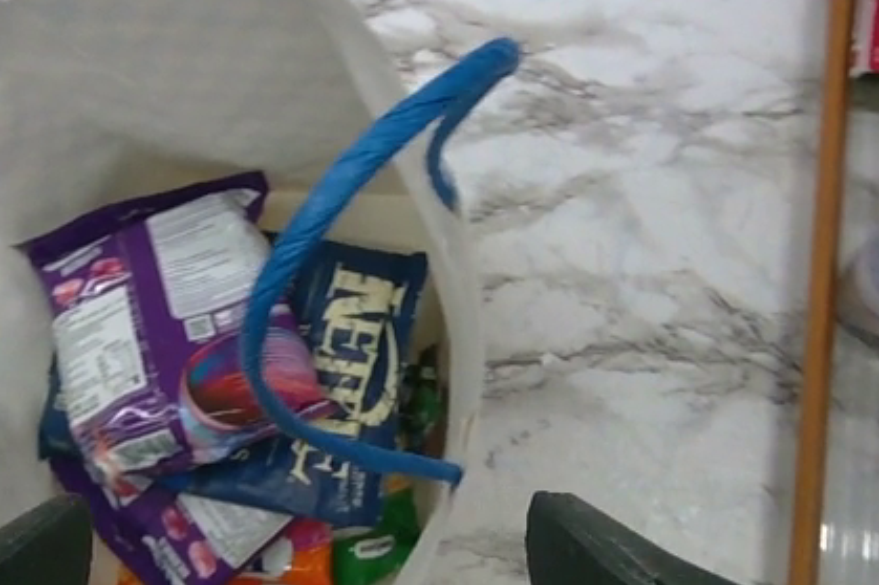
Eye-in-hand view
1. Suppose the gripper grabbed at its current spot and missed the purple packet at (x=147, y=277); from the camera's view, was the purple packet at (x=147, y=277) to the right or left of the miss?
Left.
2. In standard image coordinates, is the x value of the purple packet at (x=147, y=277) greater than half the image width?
No.
